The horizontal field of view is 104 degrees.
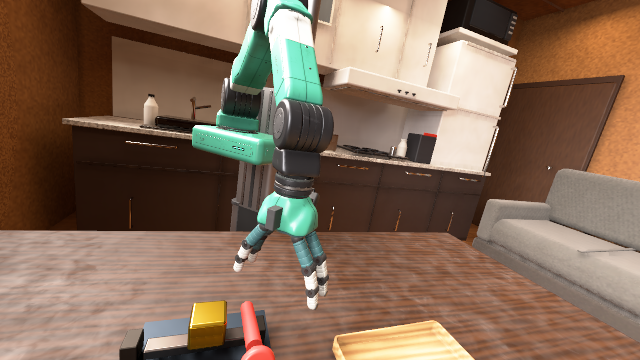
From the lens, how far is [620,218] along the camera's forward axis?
8.002 ft

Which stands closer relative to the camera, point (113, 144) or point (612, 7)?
point (113, 144)

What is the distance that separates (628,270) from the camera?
1.855 metres

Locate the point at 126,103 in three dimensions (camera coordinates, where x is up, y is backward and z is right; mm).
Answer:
(686, -2262, -1736)

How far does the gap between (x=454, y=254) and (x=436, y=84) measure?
2.496m

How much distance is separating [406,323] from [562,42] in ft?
14.236

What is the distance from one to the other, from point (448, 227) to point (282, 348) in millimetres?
2939

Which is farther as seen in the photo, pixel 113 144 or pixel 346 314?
pixel 113 144

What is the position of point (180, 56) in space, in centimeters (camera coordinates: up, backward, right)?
(112.7, -230.1, -127.3)

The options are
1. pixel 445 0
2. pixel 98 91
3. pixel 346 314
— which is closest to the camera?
pixel 346 314

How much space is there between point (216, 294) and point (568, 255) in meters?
2.830

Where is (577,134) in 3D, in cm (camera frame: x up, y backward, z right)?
(51.7, -286.5, 292.6)

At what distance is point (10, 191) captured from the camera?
1.567 metres

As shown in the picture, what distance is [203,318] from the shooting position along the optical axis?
1.177ft

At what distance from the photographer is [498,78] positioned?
281.5 cm

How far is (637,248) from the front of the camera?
7.678ft

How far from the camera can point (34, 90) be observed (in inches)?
66.55

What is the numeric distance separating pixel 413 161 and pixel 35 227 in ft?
10.562

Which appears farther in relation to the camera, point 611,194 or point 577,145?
point 577,145

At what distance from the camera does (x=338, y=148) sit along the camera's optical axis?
110.95 inches

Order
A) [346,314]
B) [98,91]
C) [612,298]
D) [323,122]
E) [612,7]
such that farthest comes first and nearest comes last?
1. [612,7]
2. [98,91]
3. [612,298]
4. [346,314]
5. [323,122]

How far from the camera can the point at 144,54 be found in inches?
87.11

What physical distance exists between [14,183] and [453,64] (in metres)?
3.672
